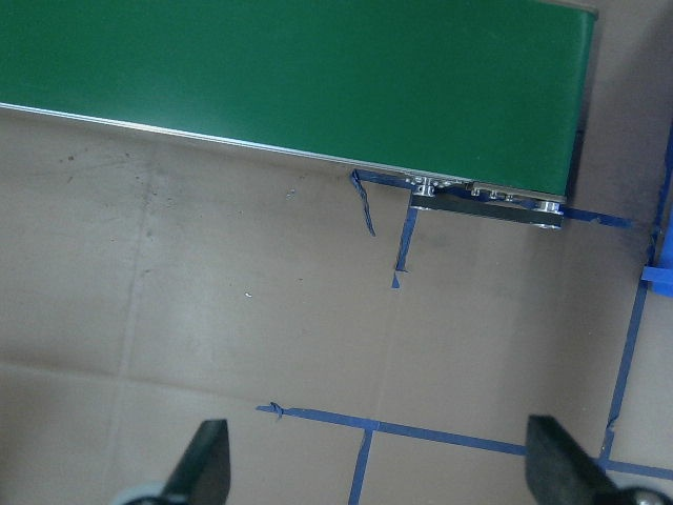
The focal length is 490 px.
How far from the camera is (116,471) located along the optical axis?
0.485 meters

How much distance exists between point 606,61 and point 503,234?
0.192 metres

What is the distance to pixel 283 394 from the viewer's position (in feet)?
1.584

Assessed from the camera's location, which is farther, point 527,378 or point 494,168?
point 527,378

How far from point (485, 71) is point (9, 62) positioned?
38.6 cm

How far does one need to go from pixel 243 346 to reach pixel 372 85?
271 mm

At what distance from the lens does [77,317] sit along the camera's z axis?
0.476 meters

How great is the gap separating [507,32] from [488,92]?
0.050m

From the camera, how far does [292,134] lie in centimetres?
39.9

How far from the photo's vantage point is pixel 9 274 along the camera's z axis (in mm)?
473

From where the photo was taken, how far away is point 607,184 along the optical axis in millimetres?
475

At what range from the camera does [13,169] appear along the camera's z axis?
1.533 feet

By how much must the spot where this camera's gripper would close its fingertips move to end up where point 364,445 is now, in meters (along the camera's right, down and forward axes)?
(0.014, 0.134, 0.326)

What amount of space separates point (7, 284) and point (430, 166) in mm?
416

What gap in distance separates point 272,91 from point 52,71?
180 mm

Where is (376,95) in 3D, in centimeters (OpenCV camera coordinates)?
(3.1, -12.8, 39.8)

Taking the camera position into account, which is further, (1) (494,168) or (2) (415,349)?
(2) (415,349)

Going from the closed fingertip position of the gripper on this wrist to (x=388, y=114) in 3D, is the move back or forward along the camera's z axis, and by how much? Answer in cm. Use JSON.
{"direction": "forward", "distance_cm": 23.9}

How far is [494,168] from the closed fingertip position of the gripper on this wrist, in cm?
29.6

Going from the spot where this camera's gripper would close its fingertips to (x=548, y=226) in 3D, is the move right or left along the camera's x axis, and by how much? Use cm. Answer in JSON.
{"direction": "right", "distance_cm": 16.2}

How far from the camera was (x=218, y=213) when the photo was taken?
47.2cm

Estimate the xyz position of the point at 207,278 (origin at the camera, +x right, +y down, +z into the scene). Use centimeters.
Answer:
(-12.7, 2.5, 47.6)

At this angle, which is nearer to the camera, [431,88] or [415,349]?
[431,88]

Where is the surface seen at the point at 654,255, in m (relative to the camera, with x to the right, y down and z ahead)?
(0.311, 0.003, 0.479)

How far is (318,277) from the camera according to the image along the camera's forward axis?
0.477m
